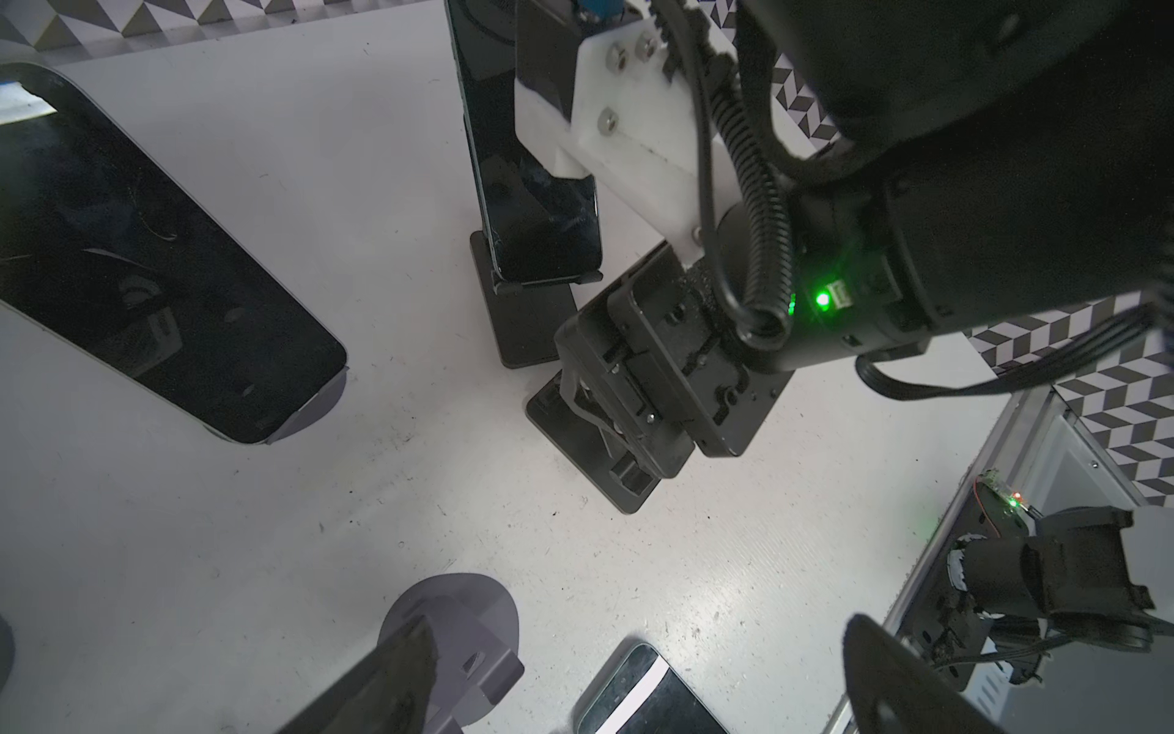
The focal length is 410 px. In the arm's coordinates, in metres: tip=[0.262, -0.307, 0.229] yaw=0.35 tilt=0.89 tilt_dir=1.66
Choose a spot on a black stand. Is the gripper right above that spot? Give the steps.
Black stand: pixel (552, 414)
Where the gripper would land: (529, 588)
Gap right in the picture ~ 0.008 m
Gap up in the picture ~ 0.116 m
Picture right, in the arm's axes = (cos(yaw), sin(yaw)) = (cos(0.35), sin(0.35)) = (0.939, 0.343)
Picture up, in the arm's axes = (-sin(yaw), cos(yaw)) = (-0.343, 0.939)
Move = gap right * picture right + gap up * picture up = 0.008 * (0.939, 0.343) + 0.116 * (-0.343, 0.939) = (-0.032, 0.112) m
Target = tip + move = (0.262, -0.307) + (-0.032, 0.112) = (0.230, -0.195) m
Length of the move = sqrt((-0.032)**2 + 0.112**2) = 0.116 m
Lined up (within 0.02 m)? 0.116 >= 0.02, so no
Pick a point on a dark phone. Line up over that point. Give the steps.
Dark phone: pixel (540, 212)
Where the gripper would land: (529, 588)
Gap right in the picture ~ -0.020 m (measured parallel to the ground, though from here the point appears right of the landing spot)
Gap up in the picture ~ 0.212 m
Picture right, in the arm's axes = (cos(yaw), sin(yaw)) = (cos(0.35), sin(0.35)) = (0.939, 0.343)
Picture up, in the arm's axes = (-sin(yaw), cos(yaw)) = (-0.343, 0.939)
Move = gap right * picture right + gap up * picture up = -0.020 * (0.939, 0.343) + 0.212 * (-0.343, 0.939) = (-0.091, 0.192) m
Target = tip + move = (0.262, -0.307) + (-0.091, 0.192) = (0.171, -0.115) m
Length of the move = sqrt((-0.091)**2 + 0.192**2) = 0.212 m
Lined up to begin with (within 0.02 m)? 0.212 >= 0.02, so no
